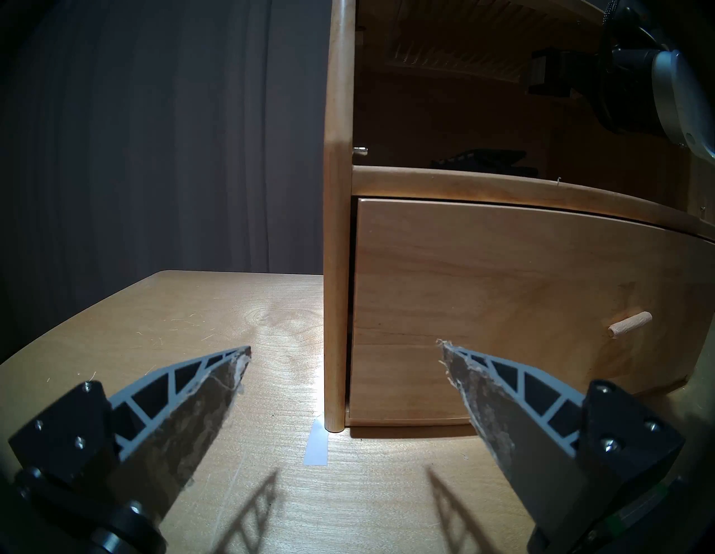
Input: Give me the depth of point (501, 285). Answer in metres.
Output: 0.15 metres
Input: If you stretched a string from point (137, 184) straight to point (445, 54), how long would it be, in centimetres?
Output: 113 centimetres
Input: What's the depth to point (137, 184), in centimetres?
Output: 91 centimetres
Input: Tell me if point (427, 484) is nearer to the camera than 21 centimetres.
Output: Yep
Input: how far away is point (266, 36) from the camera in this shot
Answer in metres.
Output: 0.79 metres
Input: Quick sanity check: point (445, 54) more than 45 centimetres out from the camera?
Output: Nope
